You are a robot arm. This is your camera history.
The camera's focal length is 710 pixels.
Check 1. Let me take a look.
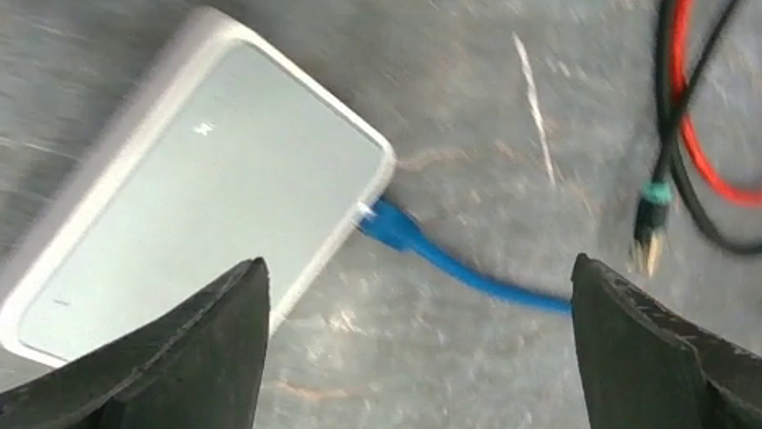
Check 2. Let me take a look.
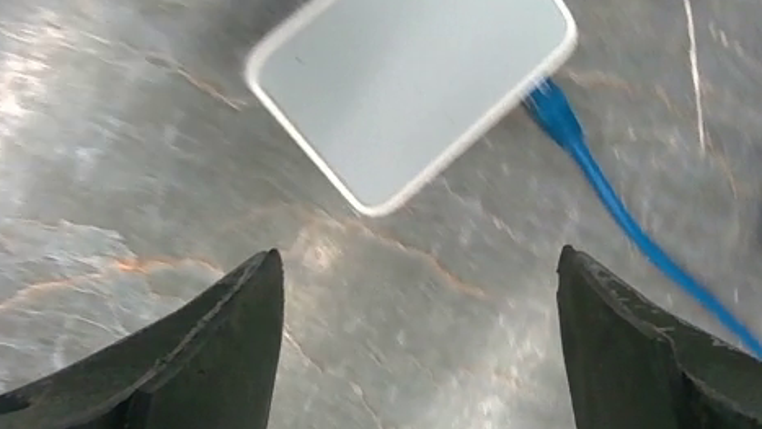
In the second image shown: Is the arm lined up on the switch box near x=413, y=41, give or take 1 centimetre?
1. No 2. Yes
1.
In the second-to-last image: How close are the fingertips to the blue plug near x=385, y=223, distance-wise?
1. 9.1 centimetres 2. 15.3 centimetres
1.
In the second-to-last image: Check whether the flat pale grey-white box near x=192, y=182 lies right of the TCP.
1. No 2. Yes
1.
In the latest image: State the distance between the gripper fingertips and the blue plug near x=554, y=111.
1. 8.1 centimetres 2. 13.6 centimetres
2.
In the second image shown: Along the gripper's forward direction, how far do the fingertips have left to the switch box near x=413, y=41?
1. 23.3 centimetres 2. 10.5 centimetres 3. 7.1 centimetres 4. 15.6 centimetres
2.
